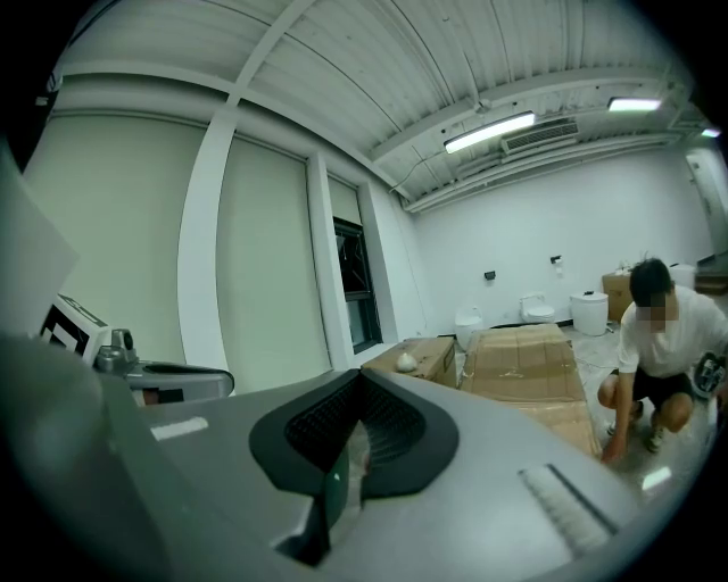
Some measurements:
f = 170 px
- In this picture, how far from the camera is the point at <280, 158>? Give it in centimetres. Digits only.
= 131.2
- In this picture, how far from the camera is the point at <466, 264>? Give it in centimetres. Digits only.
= 260.2
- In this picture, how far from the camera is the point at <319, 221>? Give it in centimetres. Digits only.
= 142.0
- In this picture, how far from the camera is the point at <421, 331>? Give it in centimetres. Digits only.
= 233.3
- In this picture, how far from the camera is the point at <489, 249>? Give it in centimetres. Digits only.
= 237.2
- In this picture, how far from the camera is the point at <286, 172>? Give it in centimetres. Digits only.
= 134.6
